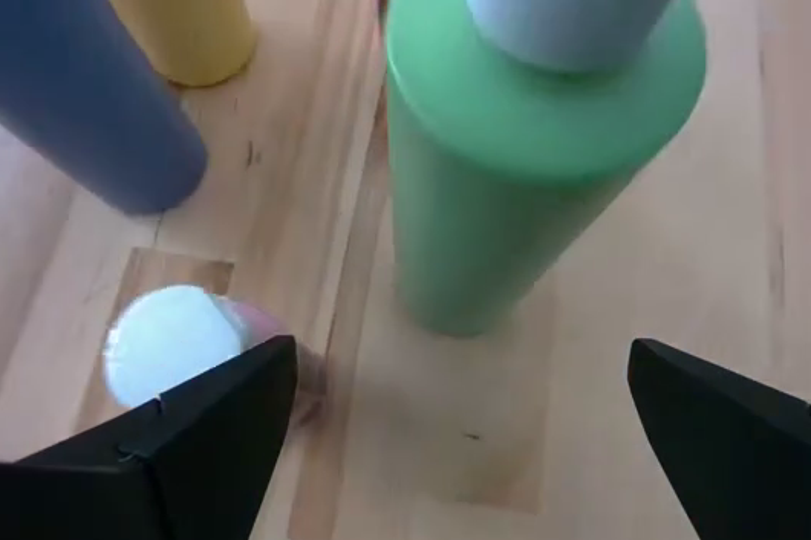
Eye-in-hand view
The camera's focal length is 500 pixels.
Question: For the yellow bottle seen at (x=192, y=37) to have a larger x coordinate than the blue bottle seen at (x=68, y=100), which way must the x-axis increase across the image: right or left? Format: JSON
Answer: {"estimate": "right"}

Question: If the camera image were accidentally flipped horizontally twice, which side of the gripper would the yellow bottle seen at (x=192, y=37) be on, left or right? Format: JSON
Answer: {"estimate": "left"}

Question: If I tell someone to run a cable straight from the camera to one object, which needs more cable, the green bottle seen at (x=511, y=169) or the yellow bottle seen at (x=192, y=37)? Format: JSON
Answer: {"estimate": "the yellow bottle"}

Question: If a ripple spread out evenly in all directions from the camera, which object would it pass second, the green bottle seen at (x=511, y=169) or the blue bottle seen at (x=68, y=100)? Format: JSON
Answer: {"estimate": "the blue bottle"}

Question: Discarding the one that sits higher in the picture, which of the green bottle seen at (x=511, y=169) or the yellow bottle seen at (x=192, y=37) is kept? Format: JSON
Answer: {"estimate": "the green bottle"}

Question: Pulling the blue bottle seen at (x=68, y=100) to centre it in the picture: is the trailing edge its left or right side? Format: JSON
Answer: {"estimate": "left"}

